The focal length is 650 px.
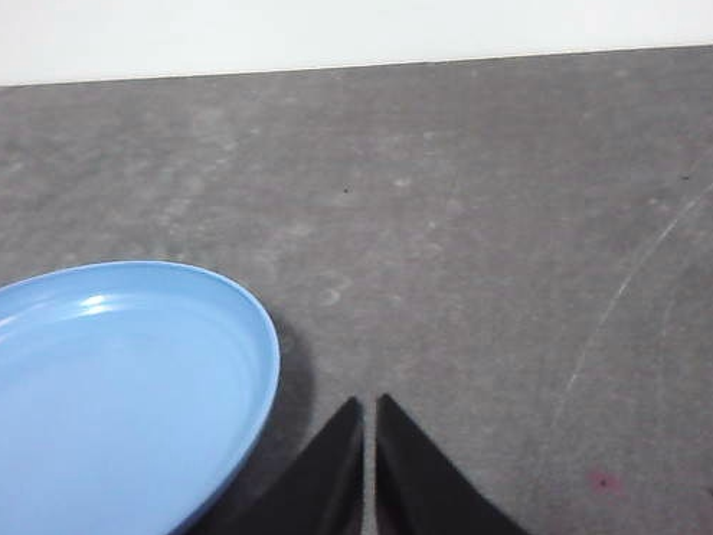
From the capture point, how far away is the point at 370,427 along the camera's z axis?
0.276 m

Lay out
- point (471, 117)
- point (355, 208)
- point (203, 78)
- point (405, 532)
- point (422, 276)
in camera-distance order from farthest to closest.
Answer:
point (203, 78), point (471, 117), point (355, 208), point (422, 276), point (405, 532)

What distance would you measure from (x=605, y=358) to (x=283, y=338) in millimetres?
156

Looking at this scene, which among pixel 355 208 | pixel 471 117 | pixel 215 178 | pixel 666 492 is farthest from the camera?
pixel 471 117

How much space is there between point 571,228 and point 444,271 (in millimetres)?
88

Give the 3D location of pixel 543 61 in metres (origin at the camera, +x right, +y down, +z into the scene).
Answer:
(0.192, -0.212, 0.663)

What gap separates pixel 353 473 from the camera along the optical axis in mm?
97

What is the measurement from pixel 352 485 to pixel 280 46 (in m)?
0.674

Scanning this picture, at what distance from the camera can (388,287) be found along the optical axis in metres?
0.361

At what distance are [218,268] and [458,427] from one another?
7.40 inches

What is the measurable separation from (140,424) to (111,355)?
5.7 centimetres

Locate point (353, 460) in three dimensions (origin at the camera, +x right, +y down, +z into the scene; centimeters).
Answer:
(0.0, 2.9, 9.7)

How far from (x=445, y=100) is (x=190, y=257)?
30.5 centimetres

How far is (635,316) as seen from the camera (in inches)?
12.58

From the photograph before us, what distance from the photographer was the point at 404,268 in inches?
14.75

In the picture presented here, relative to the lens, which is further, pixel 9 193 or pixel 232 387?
pixel 9 193

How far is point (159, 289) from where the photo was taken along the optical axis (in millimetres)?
352

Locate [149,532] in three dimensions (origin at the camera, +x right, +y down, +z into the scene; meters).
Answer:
(-0.076, 0.097, 0.241)

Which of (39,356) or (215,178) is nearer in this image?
(39,356)

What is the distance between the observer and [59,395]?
0.309 m

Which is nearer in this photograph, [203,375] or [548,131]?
[203,375]

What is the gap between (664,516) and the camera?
0.229 meters

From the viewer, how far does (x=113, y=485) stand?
0.262 m
